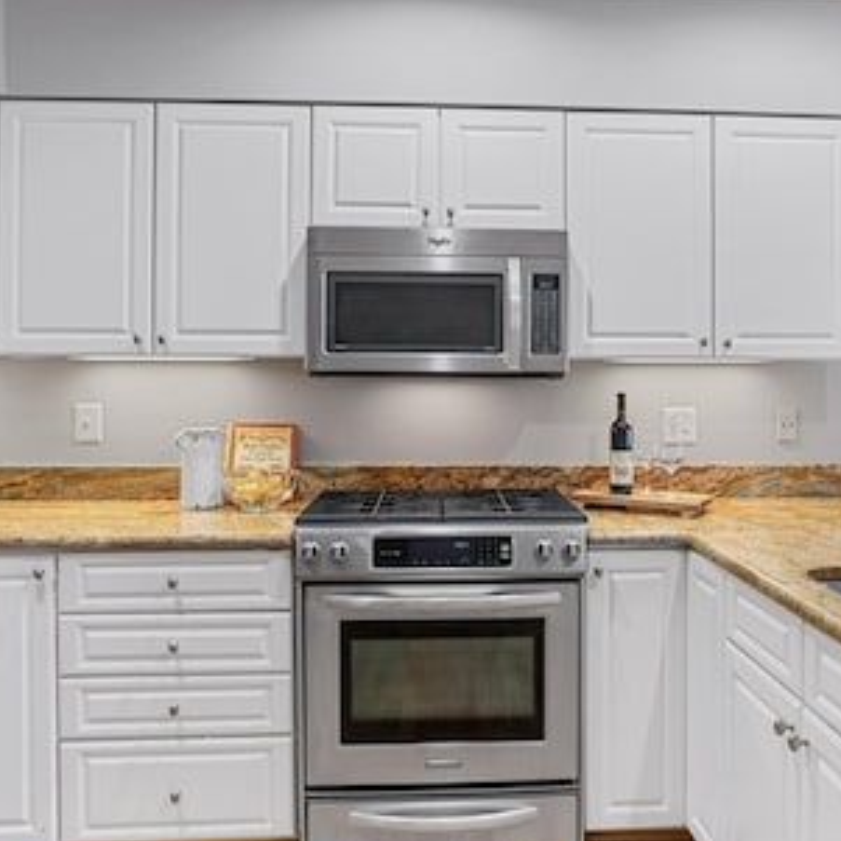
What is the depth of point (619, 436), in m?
2.979
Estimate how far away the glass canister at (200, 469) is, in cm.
285.9
